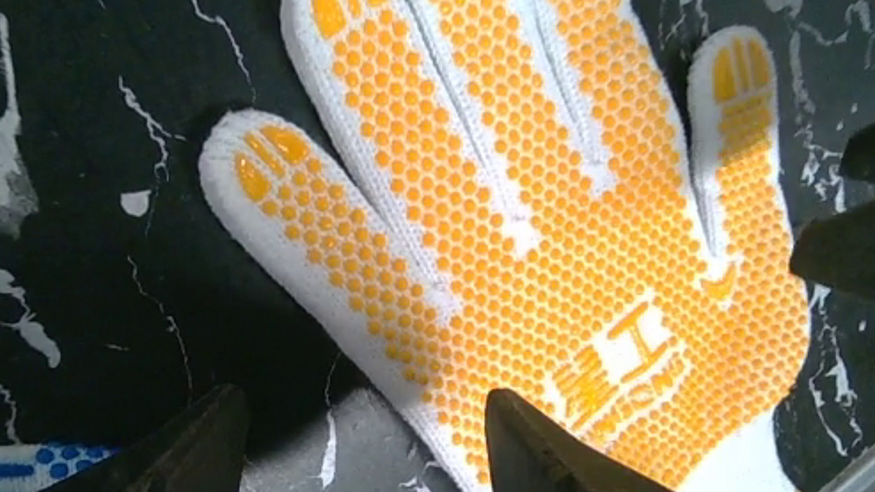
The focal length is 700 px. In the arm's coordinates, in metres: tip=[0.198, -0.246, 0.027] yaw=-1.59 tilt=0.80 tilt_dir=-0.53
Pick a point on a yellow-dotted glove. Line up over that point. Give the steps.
Yellow-dotted glove: at (520, 237)
Spot straight below the gripper: (334, 383)
Offset right in the picture: about 0.044 m
Offset up in the picture: about 0.033 m
Picture right, in the arm's axes = (cos(yaw), sin(yaw)) = (cos(-1.59), sin(-1.59)) = (-0.019, -1.000)
Picture up, in the arm's axes = (-sin(yaw), cos(yaw)) = (1.000, -0.019)
Move = offset right * picture right + offset up * picture up = 0.044 * (-0.019, -1.000) + 0.033 * (1.000, -0.019) = (0.032, -0.045) m
New position = tip + move = (0.198, -0.246) + (0.032, -0.045) = (0.230, -0.291) m
Distance to move = sqrt(0.032^2 + (-0.045)^2) = 0.055 m
Already lined up (within 0.02 m)? 0.055 >= 0.02, so no
